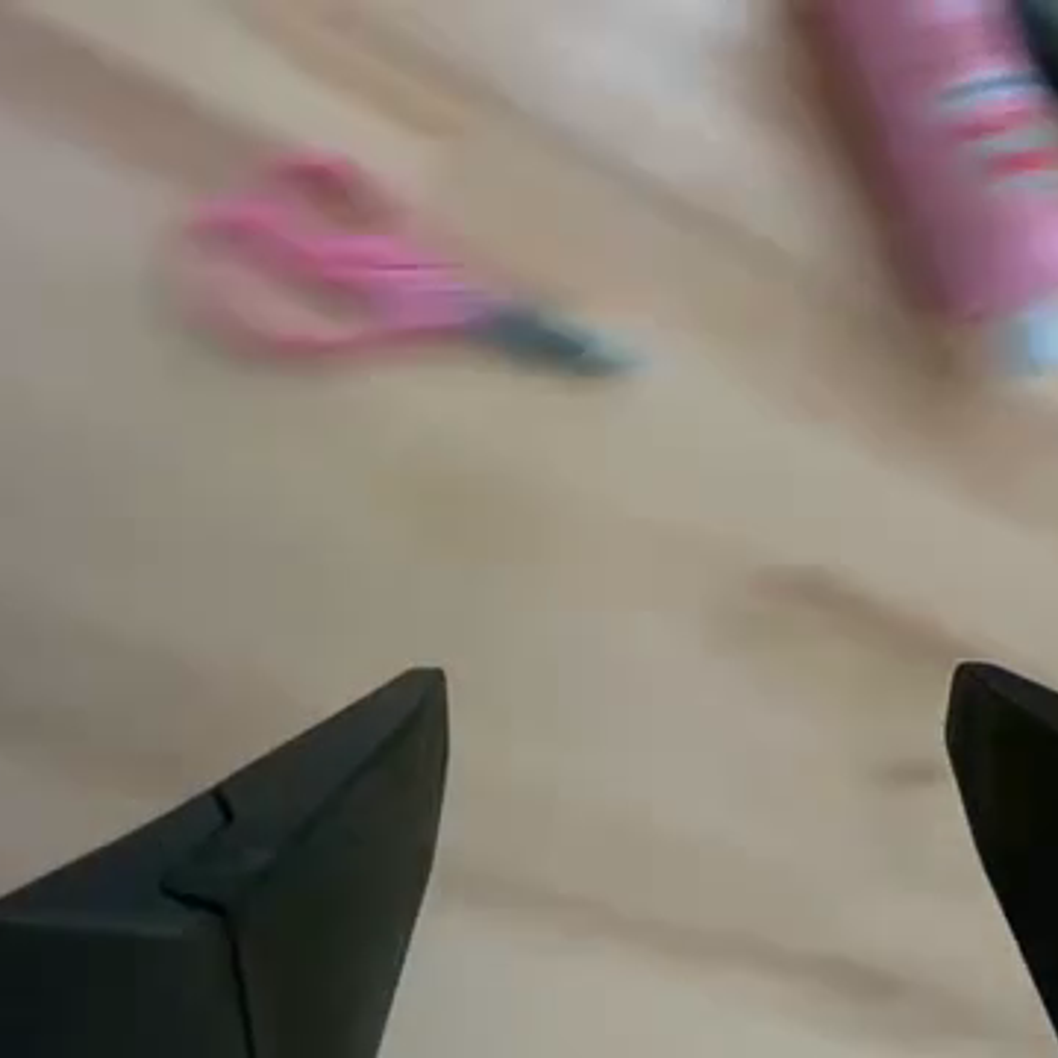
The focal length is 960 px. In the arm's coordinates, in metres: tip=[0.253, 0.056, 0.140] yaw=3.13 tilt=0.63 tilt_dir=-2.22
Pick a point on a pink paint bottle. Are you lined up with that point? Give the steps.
Pink paint bottle: pixel (994, 216)
Spot straight below the gripper: (421, 690)
Offset right in the image ≈ 0.169 m
Offset up in the image ≈ 0.149 m
Image right, in the arm's axes = (cos(yaw), sin(yaw)) = (cos(3.13), sin(3.13)) = (-1.000, 0.012)
Image up, in the arm's axes = (-sin(yaw), cos(yaw)) = (-0.012, -1.000)
Move = offset right * image right + offset up * image up = 0.169 * (-1.000, 0.012) + 0.149 * (-0.012, -1.000) = (-0.171, -0.147) m
New position = tip + move = (0.253, 0.056) + (-0.171, -0.147) = (0.082, -0.091) m
Length of the move = sqrt((-0.171)^2 + (-0.147)^2) = 0.225 m
Lined up (within 0.02 m)? 0.225 >= 0.02, so no
